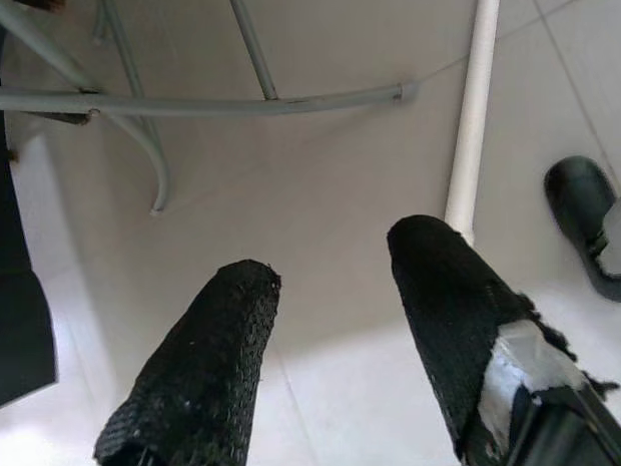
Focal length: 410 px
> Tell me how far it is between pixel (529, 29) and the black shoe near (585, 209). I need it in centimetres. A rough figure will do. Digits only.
27
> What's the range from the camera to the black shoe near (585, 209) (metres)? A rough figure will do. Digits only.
0.52
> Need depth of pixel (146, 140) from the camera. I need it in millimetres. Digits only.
638
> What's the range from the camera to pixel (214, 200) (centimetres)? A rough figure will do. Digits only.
85
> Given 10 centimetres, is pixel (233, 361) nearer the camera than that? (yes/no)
yes
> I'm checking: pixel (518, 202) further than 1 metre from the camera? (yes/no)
no
